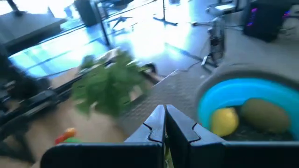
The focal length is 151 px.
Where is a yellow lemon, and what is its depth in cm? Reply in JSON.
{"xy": [224, 121], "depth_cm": 25.0}
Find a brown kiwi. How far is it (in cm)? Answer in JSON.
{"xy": [264, 114], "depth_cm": 24.6}
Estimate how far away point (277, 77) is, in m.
0.259
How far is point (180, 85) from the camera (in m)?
0.380
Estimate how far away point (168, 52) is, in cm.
231.7
